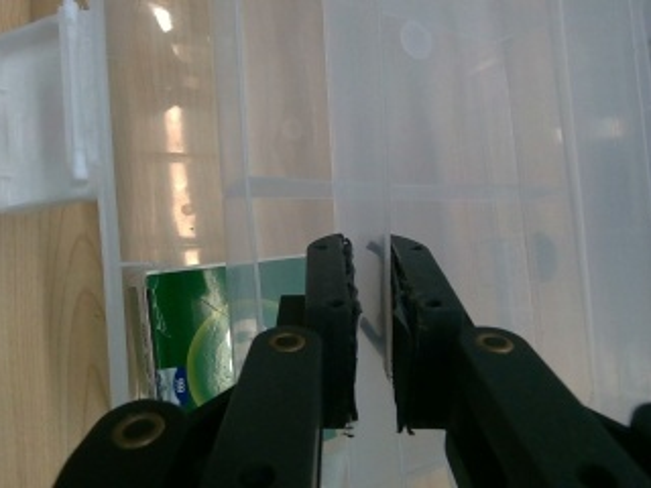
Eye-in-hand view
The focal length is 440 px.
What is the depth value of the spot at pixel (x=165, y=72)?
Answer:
26.1 centimetres
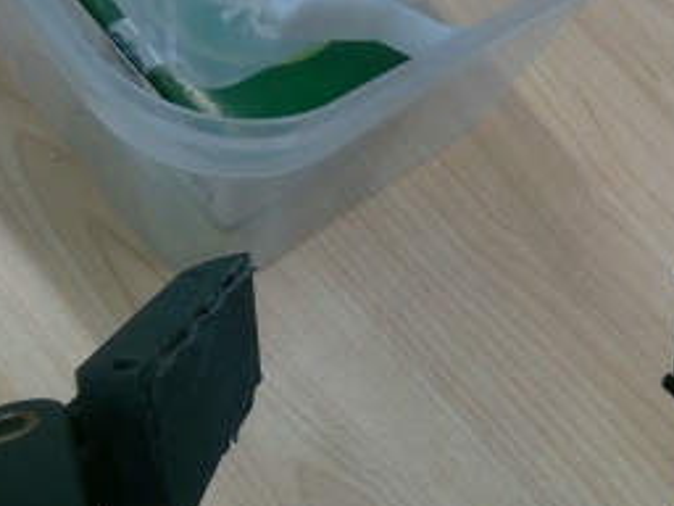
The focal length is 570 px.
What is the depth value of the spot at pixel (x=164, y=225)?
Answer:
17.9 centimetres
